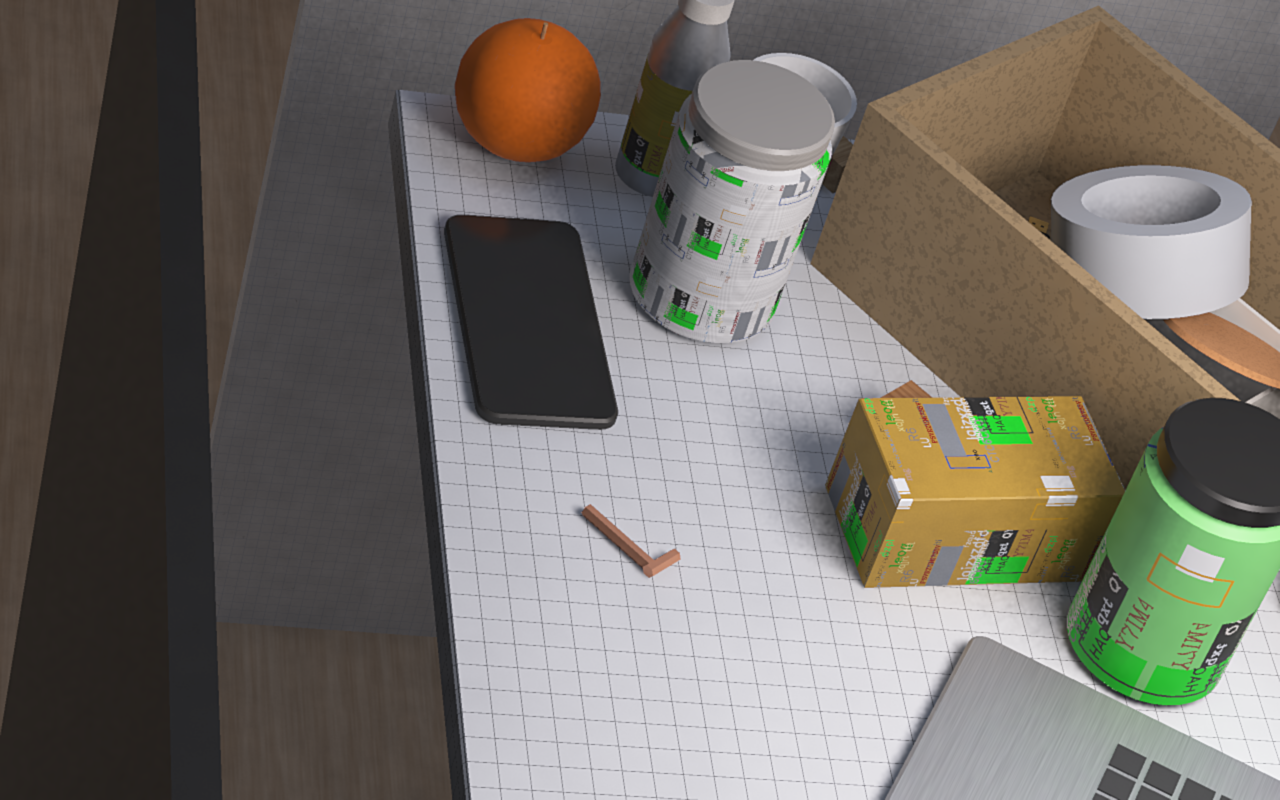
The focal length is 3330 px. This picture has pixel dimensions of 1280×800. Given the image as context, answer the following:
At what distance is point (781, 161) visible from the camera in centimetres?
174.6

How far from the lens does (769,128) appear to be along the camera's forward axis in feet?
5.75

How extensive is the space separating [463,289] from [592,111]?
0.15 meters

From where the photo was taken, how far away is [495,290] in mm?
1814

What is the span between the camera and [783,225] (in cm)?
177.9

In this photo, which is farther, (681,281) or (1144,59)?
(1144,59)

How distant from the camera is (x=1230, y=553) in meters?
1.63

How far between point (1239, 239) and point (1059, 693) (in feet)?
0.94

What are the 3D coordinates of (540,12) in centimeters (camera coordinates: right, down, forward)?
(-6.9, -26.8, 230.0)

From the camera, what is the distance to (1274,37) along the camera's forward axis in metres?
2.39

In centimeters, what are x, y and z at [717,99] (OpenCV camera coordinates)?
(4.1, -15.9, 176.1)

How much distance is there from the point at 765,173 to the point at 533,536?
0.755 ft

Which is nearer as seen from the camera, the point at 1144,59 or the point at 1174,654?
the point at 1174,654

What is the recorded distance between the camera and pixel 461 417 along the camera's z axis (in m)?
1.75

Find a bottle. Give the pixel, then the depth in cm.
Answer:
(670, 86), 186.3 cm

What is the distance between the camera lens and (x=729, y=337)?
1.83 metres

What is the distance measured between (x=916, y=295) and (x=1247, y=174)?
0.21 m

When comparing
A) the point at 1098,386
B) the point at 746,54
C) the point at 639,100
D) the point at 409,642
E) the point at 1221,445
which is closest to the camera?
the point at 1221,445
